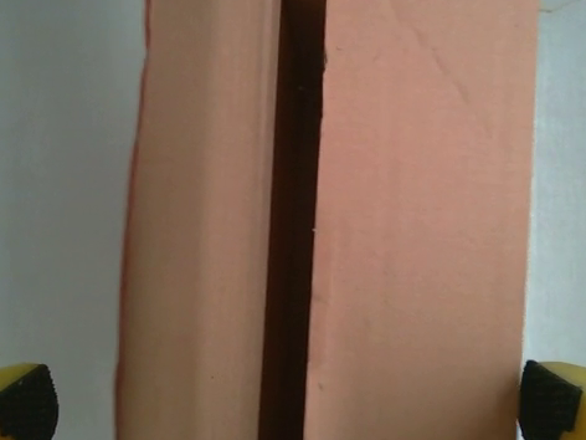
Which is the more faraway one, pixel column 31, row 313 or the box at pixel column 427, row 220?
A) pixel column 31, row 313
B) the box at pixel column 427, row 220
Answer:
A)
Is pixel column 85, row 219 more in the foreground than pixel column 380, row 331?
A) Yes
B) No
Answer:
B)
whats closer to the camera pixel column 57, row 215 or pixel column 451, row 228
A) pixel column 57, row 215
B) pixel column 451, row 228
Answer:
B)
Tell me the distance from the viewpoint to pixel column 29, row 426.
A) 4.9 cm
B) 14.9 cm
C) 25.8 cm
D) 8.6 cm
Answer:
D)
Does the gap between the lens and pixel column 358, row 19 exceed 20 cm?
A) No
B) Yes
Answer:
A)
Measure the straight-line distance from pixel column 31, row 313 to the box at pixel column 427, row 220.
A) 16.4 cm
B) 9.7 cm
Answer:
A)
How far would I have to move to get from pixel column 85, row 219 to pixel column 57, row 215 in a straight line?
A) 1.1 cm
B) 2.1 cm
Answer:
A)
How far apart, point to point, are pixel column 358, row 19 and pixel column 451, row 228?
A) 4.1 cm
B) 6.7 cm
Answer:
A)
